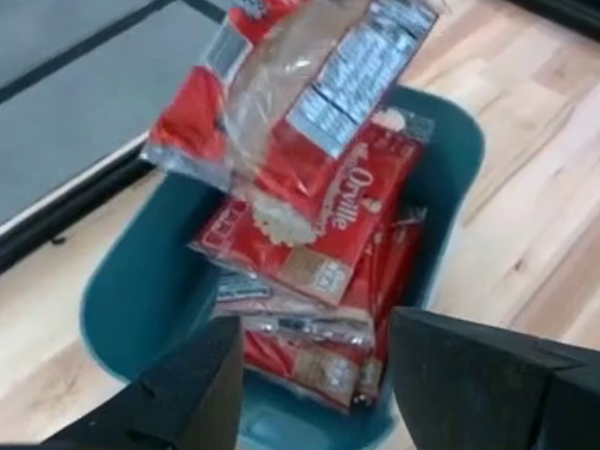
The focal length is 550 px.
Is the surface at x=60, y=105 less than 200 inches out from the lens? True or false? true
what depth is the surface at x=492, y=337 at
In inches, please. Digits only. 3.2
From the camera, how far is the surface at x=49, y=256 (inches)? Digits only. 18.6
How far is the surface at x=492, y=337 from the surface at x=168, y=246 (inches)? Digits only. 13.1
